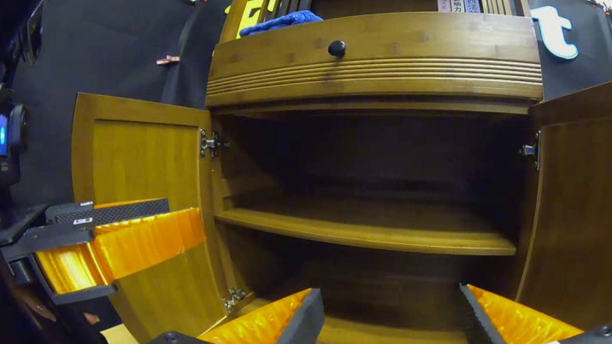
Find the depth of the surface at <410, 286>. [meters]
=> 0.654 meters
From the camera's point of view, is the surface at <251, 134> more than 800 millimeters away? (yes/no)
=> No
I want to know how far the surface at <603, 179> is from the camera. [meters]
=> 0.120 meters
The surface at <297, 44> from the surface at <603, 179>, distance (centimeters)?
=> 45.0 centimeters
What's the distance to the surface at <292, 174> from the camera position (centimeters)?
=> 79.4 centimeters
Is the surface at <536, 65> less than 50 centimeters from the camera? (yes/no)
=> Yes
